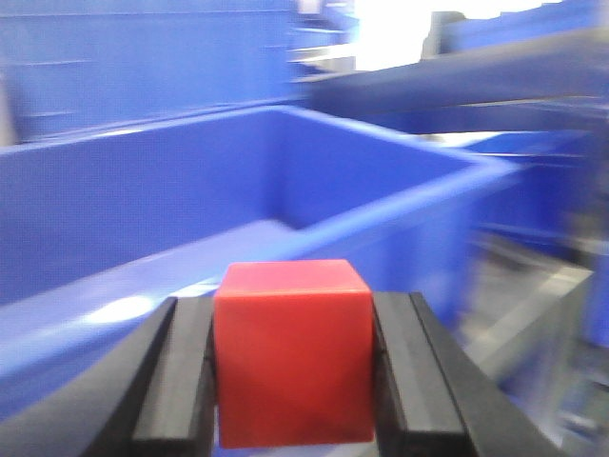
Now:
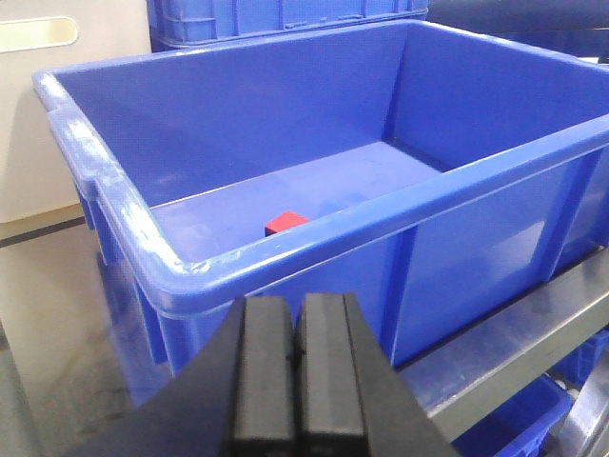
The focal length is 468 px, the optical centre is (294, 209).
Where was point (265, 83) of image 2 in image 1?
[131, 173]
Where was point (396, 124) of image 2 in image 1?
[283, 201]
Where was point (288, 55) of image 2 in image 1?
[156, 145]
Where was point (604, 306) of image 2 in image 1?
hidden
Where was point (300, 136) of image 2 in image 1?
[178, 222]
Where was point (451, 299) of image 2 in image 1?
hidden
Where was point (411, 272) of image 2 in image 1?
hidden
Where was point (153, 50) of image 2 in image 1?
[17, 145]
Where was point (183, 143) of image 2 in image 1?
[38, 238]
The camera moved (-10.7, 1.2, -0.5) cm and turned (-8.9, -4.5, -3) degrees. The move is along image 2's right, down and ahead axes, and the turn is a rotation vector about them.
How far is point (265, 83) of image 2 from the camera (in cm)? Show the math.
In image 1: (131, 173)
Lens distortion: small
Without the rotation = (131, 173) rotated by (8.9, 4.5, 3) degrees = (172, 93)
Disparity in x = 172 - 265 = -93 px
Pixels from centre = 172 - 294 = -122 px
Depth = (focal length * move right - pixels from centre * move ahead) / disparity = (468 * (-10.7) - (-122) * (-0.5)) / (-93) = (-5007.6 - 61) / (-93) = -5068.6 / (-93) = 54.5 cm
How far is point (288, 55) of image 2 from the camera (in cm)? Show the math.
In image 1: (156, 145)
Lens distortion: small
Without the rotation = (156, 145) rotated by (8.9, 4.5, 3) degrees = (197, 64)
Disparity in x = 197 - 288 = -91 px
Pixels from centre = 197 - 294 = -97 px
Depth = (focal length * move right - pixels from centre * move ahead) / disparity = (468 * (-10.7) - (-97) * (-0.5)) / (-91) = (-5007.6 - 48.5) / (-91) = -5056.1 / (-91) = 55.6 cm
